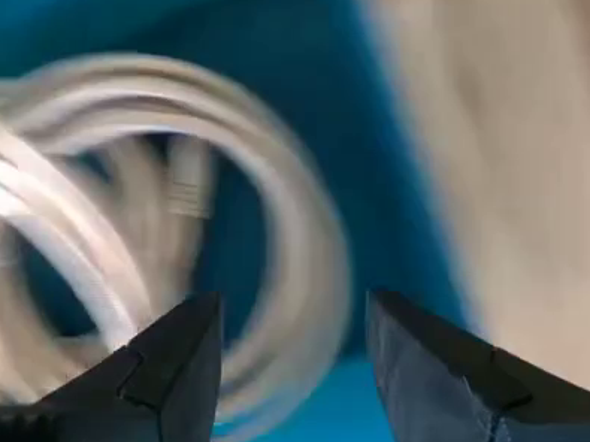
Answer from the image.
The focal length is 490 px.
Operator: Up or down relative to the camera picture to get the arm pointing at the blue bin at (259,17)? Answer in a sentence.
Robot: To point right at the blue bin, the image-frame shift for the gripper is up.
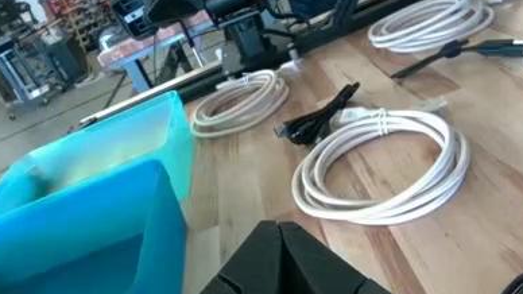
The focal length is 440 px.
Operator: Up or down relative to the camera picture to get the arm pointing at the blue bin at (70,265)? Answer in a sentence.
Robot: To point right at the blue bin at (70,265), the image-frame shift for the gripper is down.
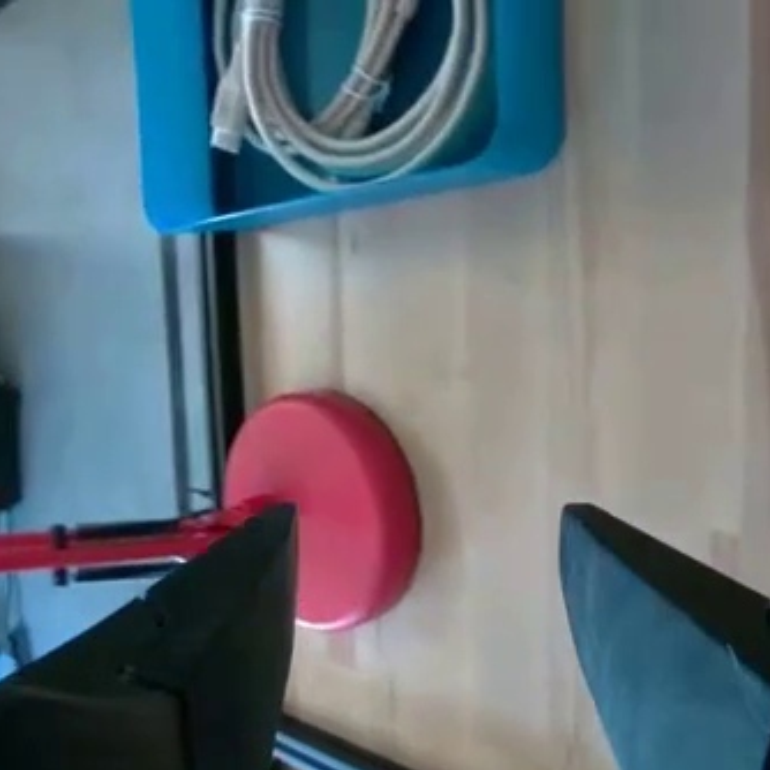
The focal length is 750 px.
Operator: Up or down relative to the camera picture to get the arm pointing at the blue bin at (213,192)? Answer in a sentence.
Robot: To point right at the blue bin, the image-frame shift for the gripper is up.
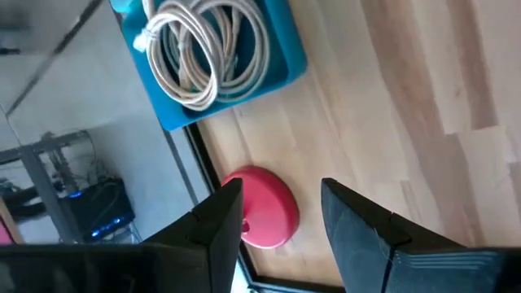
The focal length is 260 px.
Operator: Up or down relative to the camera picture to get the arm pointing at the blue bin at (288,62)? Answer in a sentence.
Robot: To point right at the blue bin, the image-frame shift for the gripper is up.
